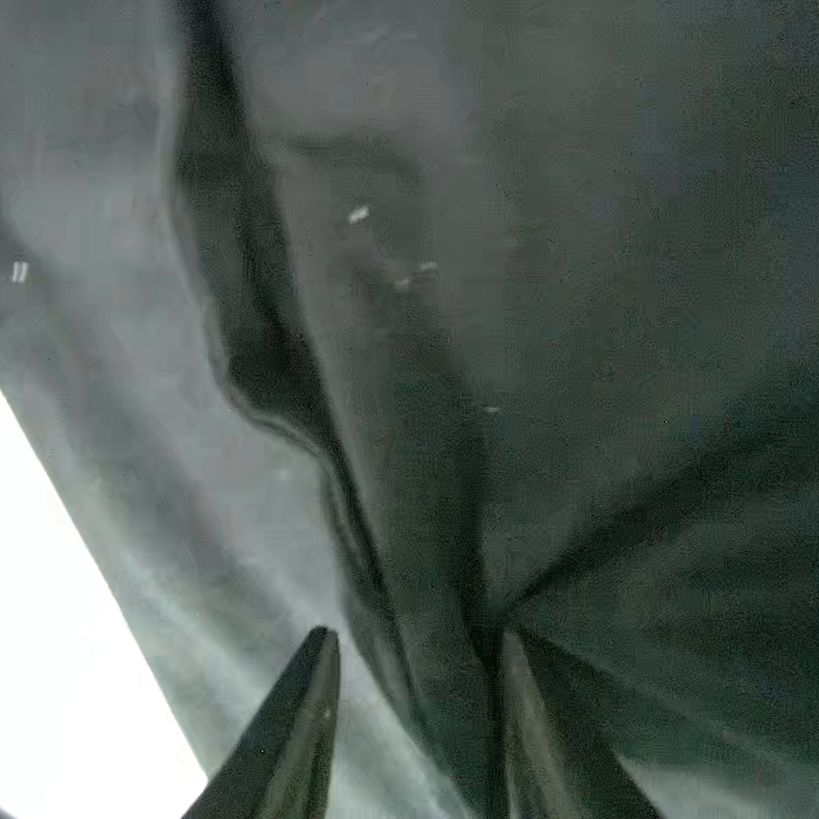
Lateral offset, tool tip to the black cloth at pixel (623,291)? right: 2.8 cm
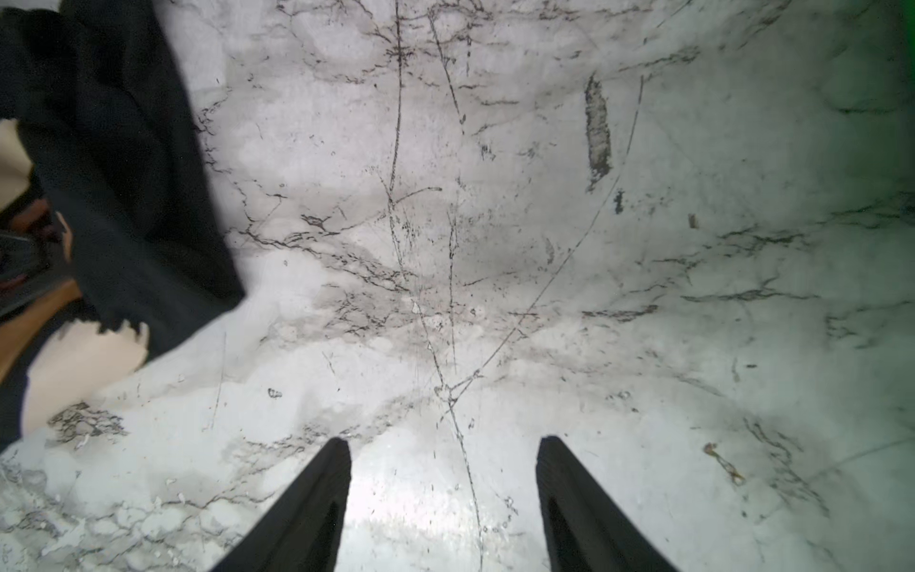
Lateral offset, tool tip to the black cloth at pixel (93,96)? left: 20.1 cm
